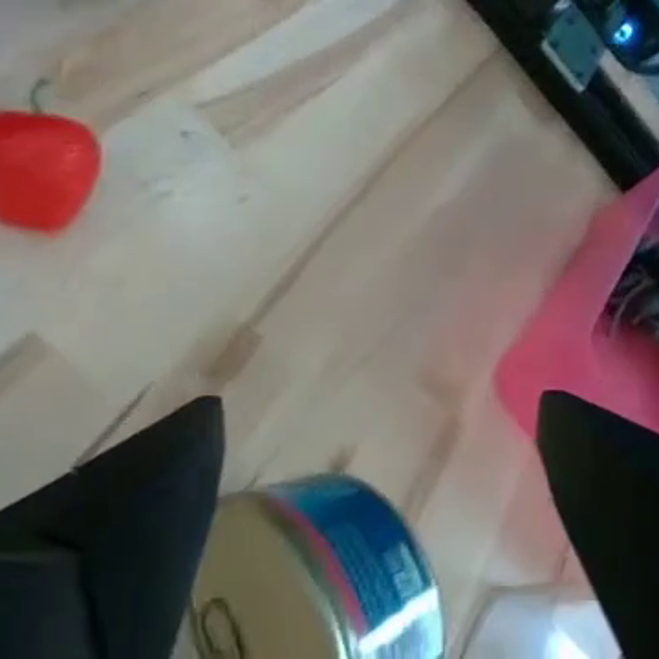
Q1. Suppose the image is cut in two down the middle and only the right piece is saved. Is the small red pepper seen at (37,169) in the saved piece?
A1. no

Q2. If the gripper moved sideways into the small red pepper seen at (37,169), which side of the gripper, left or right, would lead into the contact, as the camera sees it?
A2. left

